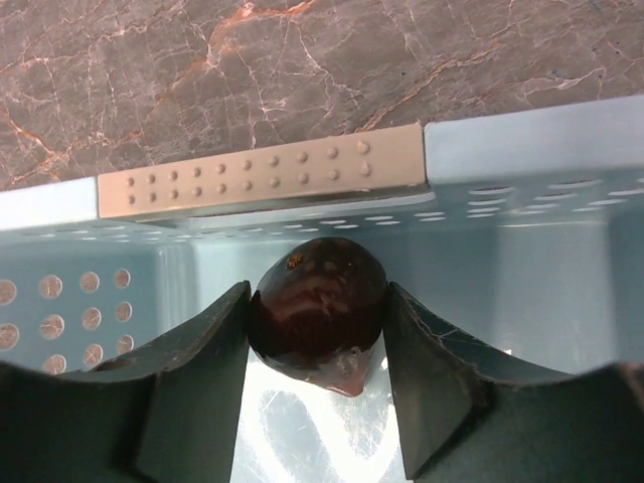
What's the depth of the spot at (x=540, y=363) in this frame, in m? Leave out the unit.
0.136

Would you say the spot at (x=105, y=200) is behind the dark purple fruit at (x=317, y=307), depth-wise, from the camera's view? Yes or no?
no

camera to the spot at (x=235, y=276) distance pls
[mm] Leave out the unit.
177

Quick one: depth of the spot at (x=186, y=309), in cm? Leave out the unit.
18.6

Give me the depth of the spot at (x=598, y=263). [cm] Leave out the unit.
12.8

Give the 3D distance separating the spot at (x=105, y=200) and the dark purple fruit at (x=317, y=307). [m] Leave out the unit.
0.065

